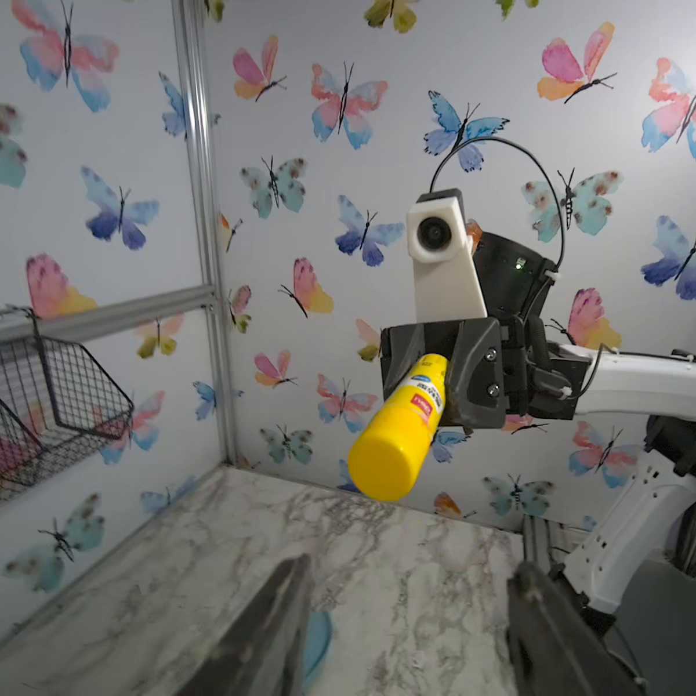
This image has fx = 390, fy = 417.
Q: Where is the glue stick seen at <389, 450> vertically relative to where my hand is pointing, in the wrist camera image, in millimetres?
A: 4mm up
Q: would 81mm of forward travel leave the gripper short of the glue stick seen at <389, 450>
a: Yes
b: No
A: b
Q: Relative to the gripper, how far over to the left or right is the glue stick seen at <389, 450>, in millimetres?
A: 5mm to the left
